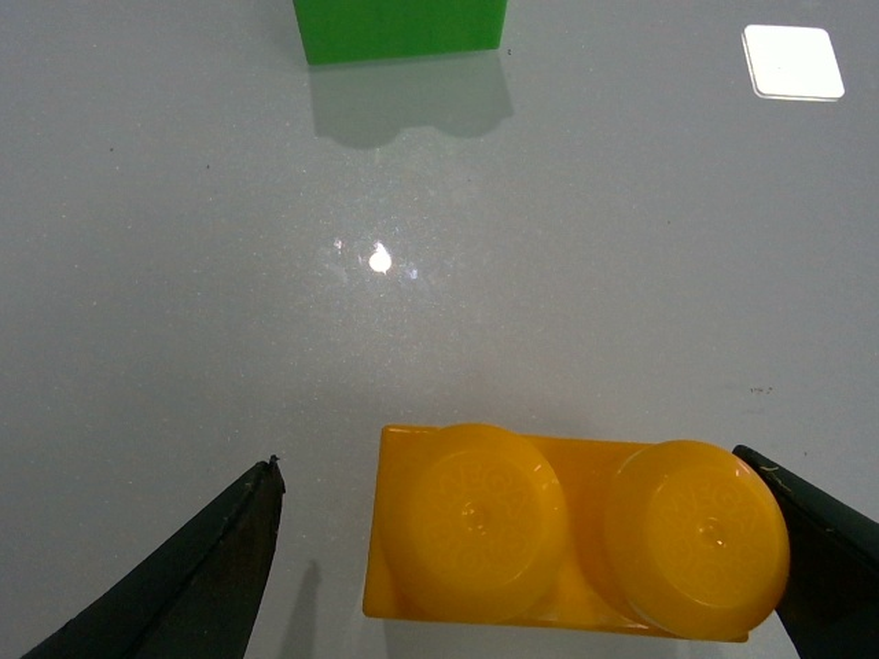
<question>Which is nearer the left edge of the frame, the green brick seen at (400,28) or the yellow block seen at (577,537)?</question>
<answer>The green brick</answer>
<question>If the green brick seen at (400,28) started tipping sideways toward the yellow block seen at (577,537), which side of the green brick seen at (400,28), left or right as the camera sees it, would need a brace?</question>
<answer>Right</answer>
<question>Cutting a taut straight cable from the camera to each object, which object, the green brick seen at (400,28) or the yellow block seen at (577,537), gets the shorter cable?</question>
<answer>The yellow block</answer>
